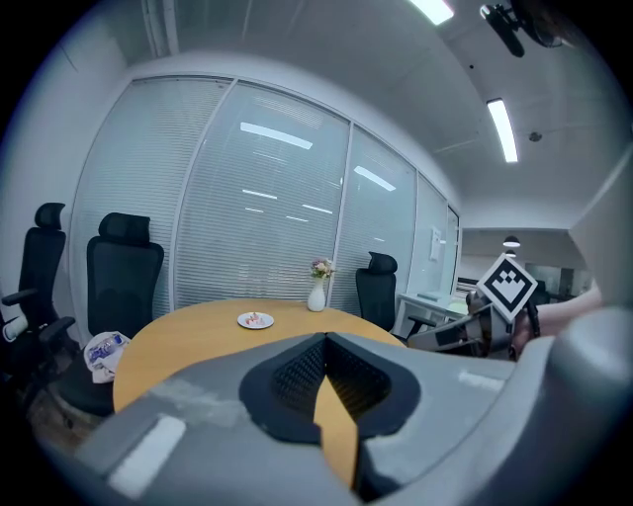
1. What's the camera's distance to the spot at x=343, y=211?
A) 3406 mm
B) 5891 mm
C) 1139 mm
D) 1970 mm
C
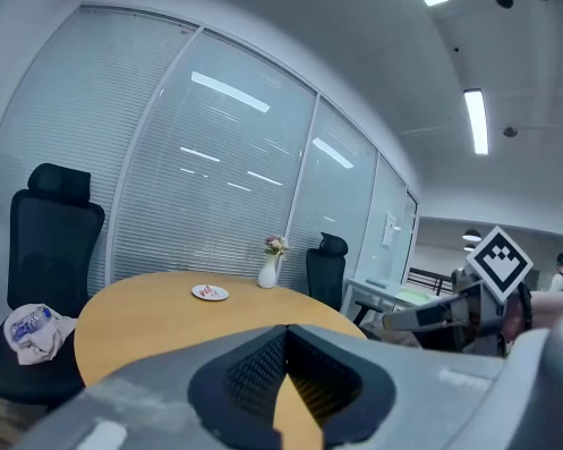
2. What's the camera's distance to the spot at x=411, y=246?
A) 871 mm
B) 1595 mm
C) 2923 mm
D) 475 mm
C
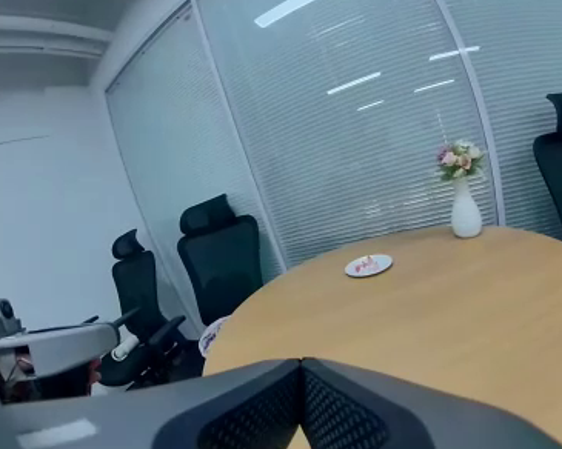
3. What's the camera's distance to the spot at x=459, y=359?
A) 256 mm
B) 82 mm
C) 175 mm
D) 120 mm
A
